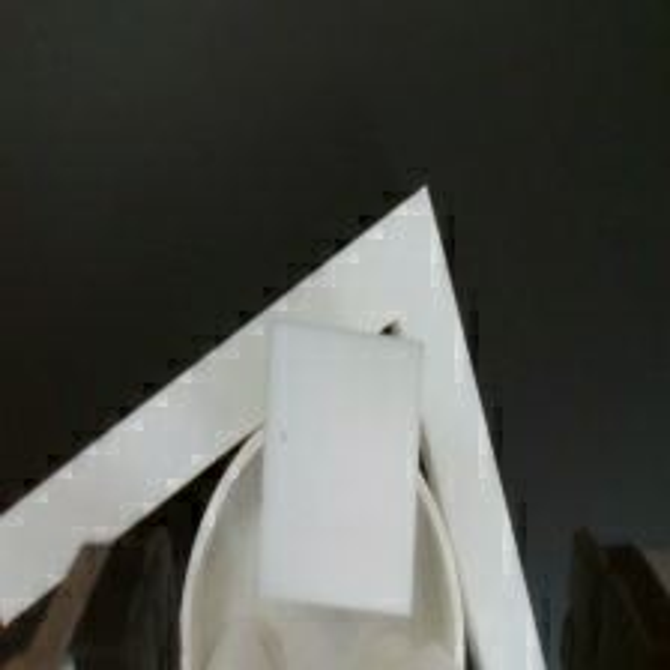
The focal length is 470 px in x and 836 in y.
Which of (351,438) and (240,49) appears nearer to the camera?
(351,438)

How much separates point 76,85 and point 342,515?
0.522 ft

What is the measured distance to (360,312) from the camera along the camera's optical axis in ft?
0.551

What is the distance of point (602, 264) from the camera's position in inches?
7.87

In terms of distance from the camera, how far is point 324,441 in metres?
0.108

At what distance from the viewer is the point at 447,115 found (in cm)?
19.7

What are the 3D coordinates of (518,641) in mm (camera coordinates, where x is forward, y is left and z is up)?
(171, -64, -63)

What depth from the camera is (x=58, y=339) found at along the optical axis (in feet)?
0.636

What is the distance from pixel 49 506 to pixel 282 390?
10.8 centimetres

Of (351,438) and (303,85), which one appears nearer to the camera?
(351,438)

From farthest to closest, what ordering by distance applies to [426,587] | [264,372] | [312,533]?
[426,587]
[264,372]
[312,533]

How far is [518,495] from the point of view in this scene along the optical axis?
7.87 inches

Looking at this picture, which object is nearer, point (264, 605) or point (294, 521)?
point (294, 521)

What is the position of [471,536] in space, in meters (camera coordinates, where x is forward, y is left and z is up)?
(0.170, -0.047, -0.042)

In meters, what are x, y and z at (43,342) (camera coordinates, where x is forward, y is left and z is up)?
(0.194, 0.121, -0.003)

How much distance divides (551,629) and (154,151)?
0.200m

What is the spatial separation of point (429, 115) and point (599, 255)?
7.9 cm

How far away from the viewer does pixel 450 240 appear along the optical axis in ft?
0.650

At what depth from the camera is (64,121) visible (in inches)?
7.59

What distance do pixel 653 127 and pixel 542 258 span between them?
5.7cm

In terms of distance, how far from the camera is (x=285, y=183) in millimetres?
196

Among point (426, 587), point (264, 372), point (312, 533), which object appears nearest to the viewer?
point (312, 533)

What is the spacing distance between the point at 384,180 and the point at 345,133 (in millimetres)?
20
